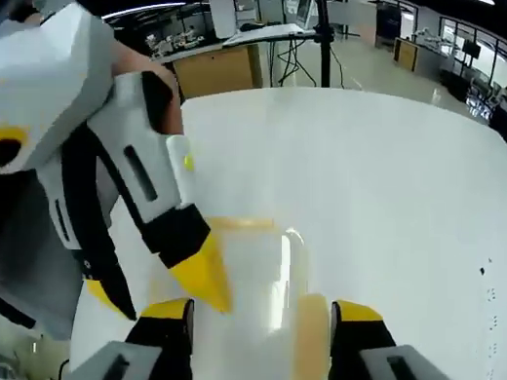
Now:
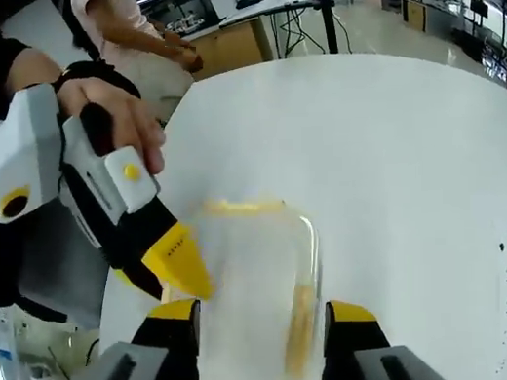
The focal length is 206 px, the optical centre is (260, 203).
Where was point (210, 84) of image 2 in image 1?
[205, 103]
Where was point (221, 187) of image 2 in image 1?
[212, 206]
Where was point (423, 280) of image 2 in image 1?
[410, 301]
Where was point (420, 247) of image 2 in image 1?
[406, 271]
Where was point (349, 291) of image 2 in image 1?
hidden
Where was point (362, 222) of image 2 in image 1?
[351, 248]
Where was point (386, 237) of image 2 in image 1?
[374, 262]
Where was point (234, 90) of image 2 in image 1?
[229, 111]
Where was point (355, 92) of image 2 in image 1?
[347, 125]
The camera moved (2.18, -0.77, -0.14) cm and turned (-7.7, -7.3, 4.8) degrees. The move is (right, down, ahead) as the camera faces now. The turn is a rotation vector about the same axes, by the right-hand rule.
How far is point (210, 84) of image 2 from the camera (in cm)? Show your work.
In image 1: (205, 103)
Lens distortion: too large to triangulate
Depth by eye ≈ 47.4 cm
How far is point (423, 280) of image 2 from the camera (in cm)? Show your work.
In image 1: (410, 301)
Lens distortion: too large to triangulate
Depth by eye ≈ 15.0 cm
